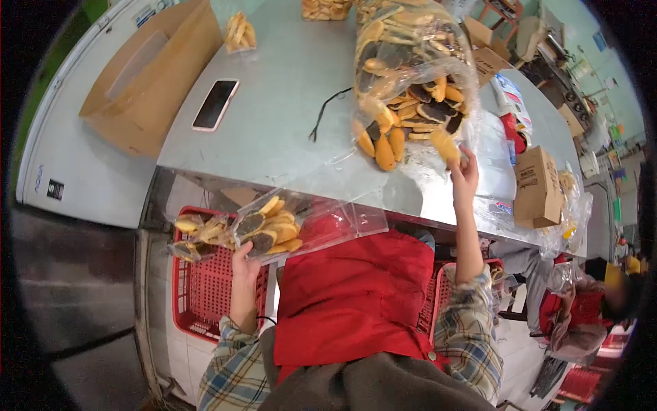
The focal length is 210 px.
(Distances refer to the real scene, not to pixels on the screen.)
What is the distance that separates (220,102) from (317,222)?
1.341 feet

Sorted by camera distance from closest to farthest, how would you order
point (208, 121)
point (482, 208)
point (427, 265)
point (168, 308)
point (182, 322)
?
point (208, 121)
point (482, 208)
point (427, 265)
point (182, 322)
point (168, 308)

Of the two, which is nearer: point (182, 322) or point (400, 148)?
point (400, 148)

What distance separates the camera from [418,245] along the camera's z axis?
0.591 metres

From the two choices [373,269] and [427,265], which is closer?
[373,269]

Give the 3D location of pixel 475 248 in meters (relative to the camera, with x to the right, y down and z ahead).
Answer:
(0.278, 0.077, 0.336)

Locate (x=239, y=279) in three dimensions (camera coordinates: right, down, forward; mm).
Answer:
(-196, 148, 392)

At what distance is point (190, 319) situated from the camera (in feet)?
2.478

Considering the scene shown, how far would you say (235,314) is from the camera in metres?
0.372

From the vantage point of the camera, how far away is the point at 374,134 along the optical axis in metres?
0.447

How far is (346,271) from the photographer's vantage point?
46.7 centimetres

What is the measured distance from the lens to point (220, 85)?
18.01 inches

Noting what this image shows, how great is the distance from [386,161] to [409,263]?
27.9 cm

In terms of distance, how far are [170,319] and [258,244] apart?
1.178 meters

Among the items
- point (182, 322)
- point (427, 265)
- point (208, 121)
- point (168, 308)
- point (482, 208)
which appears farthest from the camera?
point (168, 308)

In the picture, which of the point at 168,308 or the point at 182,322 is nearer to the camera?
the point at 182,322

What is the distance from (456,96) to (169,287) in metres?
1.524

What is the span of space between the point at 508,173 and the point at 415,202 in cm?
39.2

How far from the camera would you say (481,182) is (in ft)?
1.594

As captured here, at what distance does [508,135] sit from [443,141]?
1.357 feet

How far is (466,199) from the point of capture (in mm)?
337

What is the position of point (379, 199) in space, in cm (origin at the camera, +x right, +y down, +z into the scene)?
(10.2, -2.1, 45.5)

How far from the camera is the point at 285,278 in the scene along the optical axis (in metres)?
0.486
